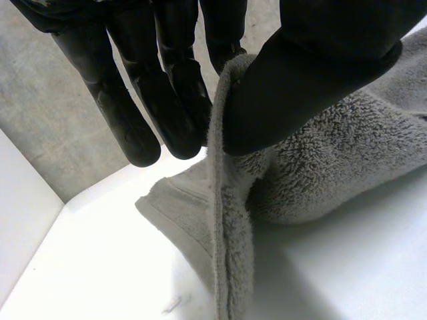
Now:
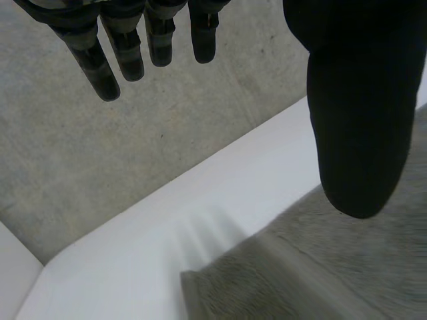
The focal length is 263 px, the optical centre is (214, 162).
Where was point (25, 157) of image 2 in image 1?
[51, 118]
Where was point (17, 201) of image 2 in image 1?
[44, 152]
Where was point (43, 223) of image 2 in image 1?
[64, 171]
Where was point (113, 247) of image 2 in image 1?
[117, 187]
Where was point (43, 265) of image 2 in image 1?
[64, 203]
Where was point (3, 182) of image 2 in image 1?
[34, 137]
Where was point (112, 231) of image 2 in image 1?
[117, 178]
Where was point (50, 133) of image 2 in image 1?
[69, 100]
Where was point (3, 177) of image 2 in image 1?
[34, 133]
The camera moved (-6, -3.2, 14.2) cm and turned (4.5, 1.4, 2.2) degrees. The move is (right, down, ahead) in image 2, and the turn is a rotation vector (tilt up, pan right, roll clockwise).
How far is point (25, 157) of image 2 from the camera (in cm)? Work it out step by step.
Match in image 1: (51, 118)
Lens distortion: small
With the camera's turn undone = (51, 118) rotated by (-4.5, -1.4, -2.2) degrees = (42, 145)
Disparity in x = 42 - 25 = 17 px
Pixels from centre = 42 - 214 = -172 px
Depth = (focal length * move right - pixels from centre * move ahead) / disparity = (263 * (-6) - (-172) * 14.2) / 17 = (-1578 - (-2442.4)) / 17 = 864.4 / 17 = 50.8 cm
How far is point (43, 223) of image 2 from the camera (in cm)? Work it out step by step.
Match in image 1: (64, 171)
Lens distortion: small
With the camera's turn undone = (64, 171) rotated by (-4.5, -1.4, -2.2) degrees = (55, 198)
Disparity in y = 198 - 223 = -25 px
Pixels from centre = 198 - 162 = 36 px
Depth = (focal length * move down - pixels from centre * move ahead) / disparity = (263 * (-3.2) - 36 * 14.2) / (-25) = (-841.6 - 511.2) / (-25) = -1352.8 / (-25) = 54.1 cm
